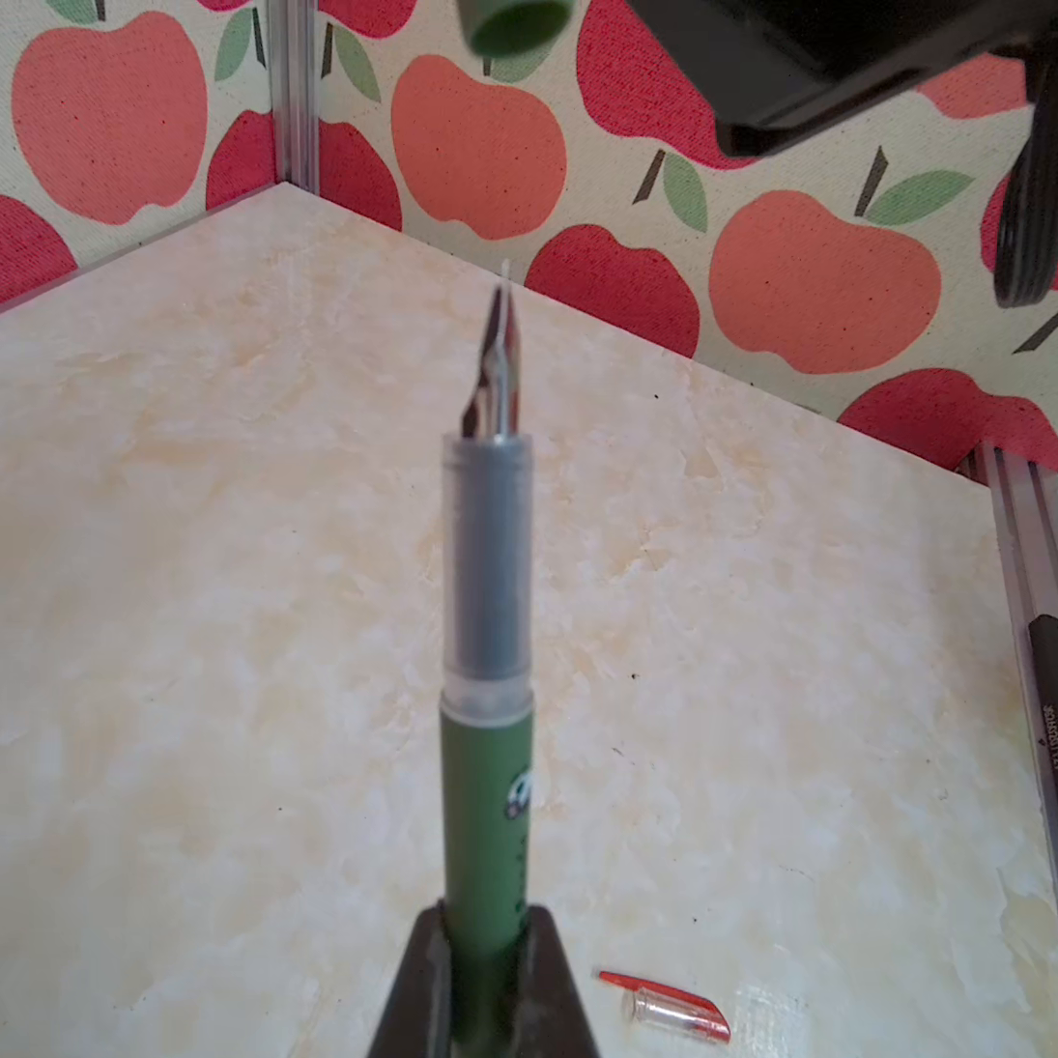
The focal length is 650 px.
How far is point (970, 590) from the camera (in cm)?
45.4
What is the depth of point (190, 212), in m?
0.62
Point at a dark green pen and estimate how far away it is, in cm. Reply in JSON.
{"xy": [483, 831], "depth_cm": 7.9}
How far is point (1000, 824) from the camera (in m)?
0.34
